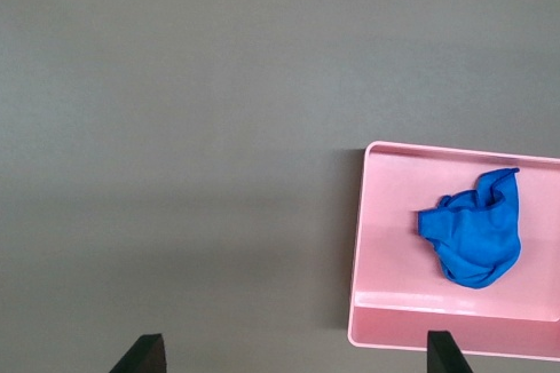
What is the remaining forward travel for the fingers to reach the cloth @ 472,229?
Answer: 39.6 cm.
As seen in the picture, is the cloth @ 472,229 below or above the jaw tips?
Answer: Above.
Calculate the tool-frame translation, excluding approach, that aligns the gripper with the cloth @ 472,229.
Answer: Right 20.2 cm, down 5.1 cm.
